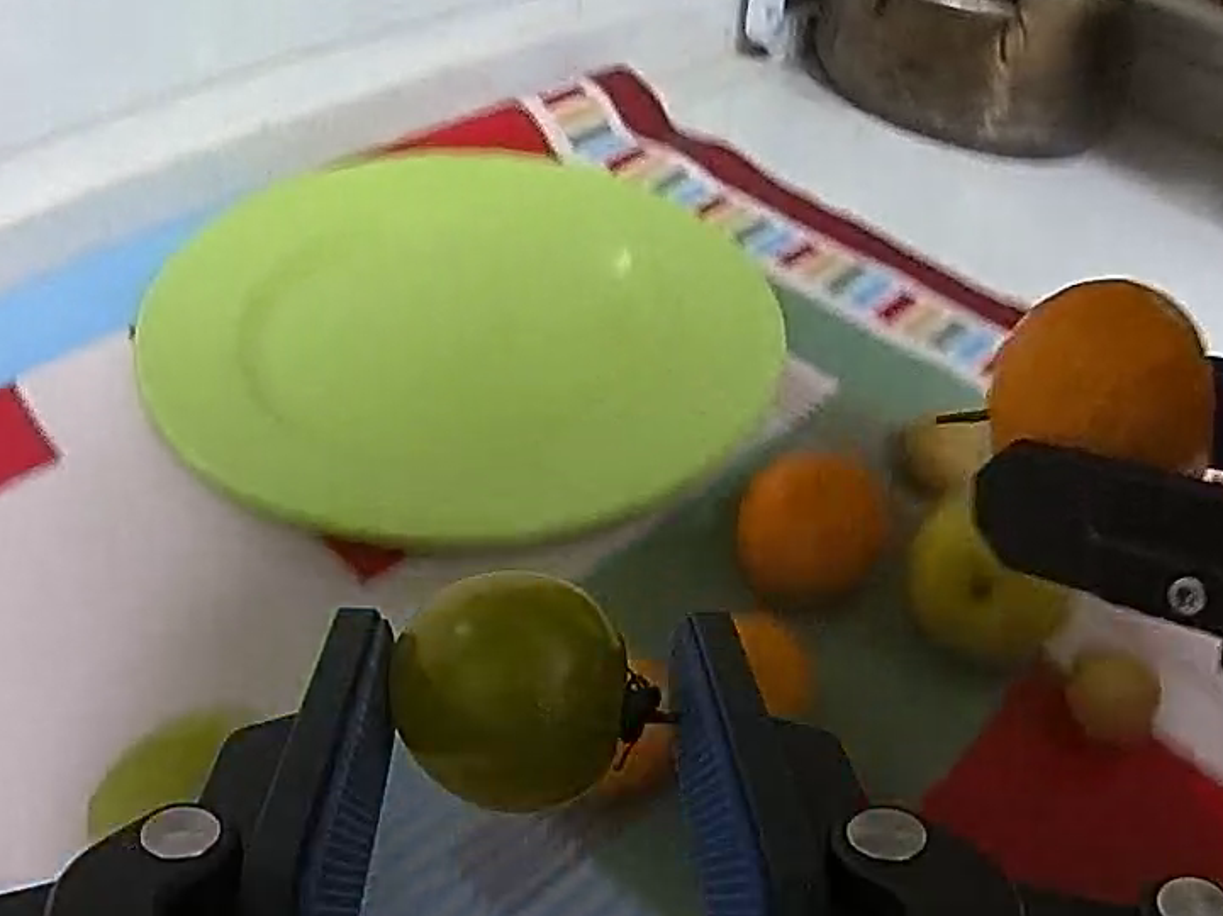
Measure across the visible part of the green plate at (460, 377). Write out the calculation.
Actual size ≈ 21.8 cm
Edge pixels: (133, 360), (787, 342)
Apparent size = √((787 - 133)² + (360 - 342)²) = 654 px
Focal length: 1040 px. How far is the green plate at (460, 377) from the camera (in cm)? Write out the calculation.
Distance from the camera = focal length × actual size / apparent size = 1040 × 21.8 / 654 = 34.7 cm
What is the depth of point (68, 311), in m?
0.364
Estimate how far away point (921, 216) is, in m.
0.468
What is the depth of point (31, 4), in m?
0.333
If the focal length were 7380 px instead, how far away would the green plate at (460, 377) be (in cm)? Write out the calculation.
Distance from the camera = focal length × actual size / apparent size = 7380 × 21.8 / 654 = 246.0 cm
